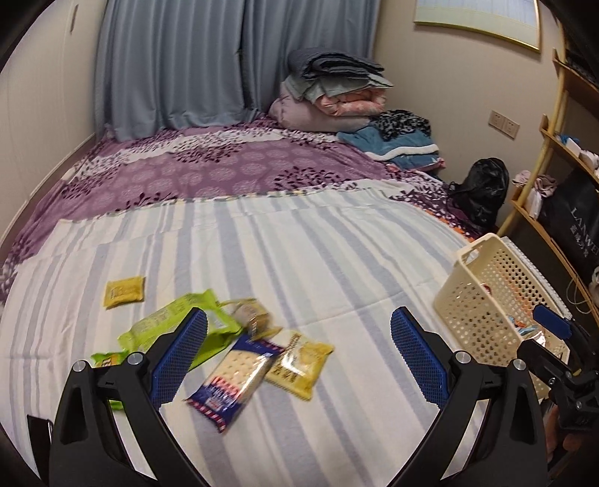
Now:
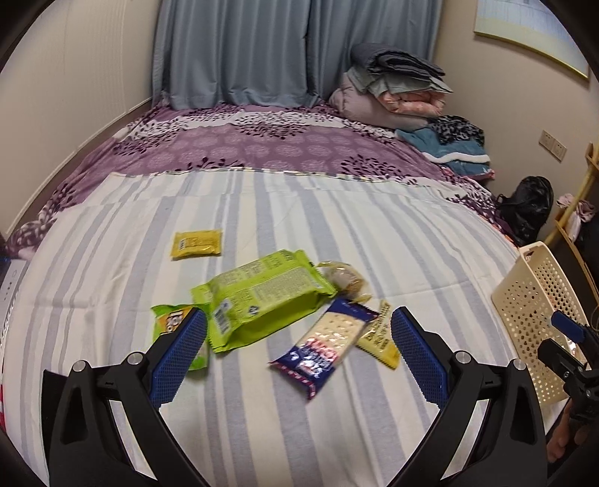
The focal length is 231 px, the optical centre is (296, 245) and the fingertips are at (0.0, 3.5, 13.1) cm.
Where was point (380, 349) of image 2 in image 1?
[289, 382]
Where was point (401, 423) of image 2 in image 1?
[320, 452]
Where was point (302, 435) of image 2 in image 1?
[223, 462]
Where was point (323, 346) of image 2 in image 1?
[227, 384]
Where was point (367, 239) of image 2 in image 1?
[283, 265]
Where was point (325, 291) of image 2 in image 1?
[228, 330]
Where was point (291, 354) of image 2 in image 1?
[200, 392]
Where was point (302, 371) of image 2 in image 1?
[210, 407]
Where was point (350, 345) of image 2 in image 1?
[254, 381]
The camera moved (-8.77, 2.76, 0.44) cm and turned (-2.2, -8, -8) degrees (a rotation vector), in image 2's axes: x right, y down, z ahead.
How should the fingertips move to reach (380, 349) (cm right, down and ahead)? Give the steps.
Match in image 1: (289, 382)
Lens distortion: too large to triangulate
Estimated depth ≈ 22.2 cm
Right of the camera ≈ 9.1 cm
Down from the camera ≈ 11.3 cm
Offset = (right, down, depth) - fingertips = (9.1, 11.3, 22.2) - (0.0, 3.5, 13.1) = (9.1, 7.8, 9.1) cm
Would the fingertips close on that exact spot? no
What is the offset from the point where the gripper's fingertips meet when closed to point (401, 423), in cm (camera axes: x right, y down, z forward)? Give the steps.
Match in image 1: (320, 452)
Lens distortion: too large to triangulate
Estimated depth ≈ 16.4 cm
Right of the camera ≈ 10.6 cm
Down from the camera ≈ 18.1 cm
Offset = (right, down, depth) - fingertips = (10.6, 18.1, 16.4) - (0.0, 3.5, 13.1) = (10.6, 14.6, 3.3) cm
Would the fingertips close on that exact spot? no
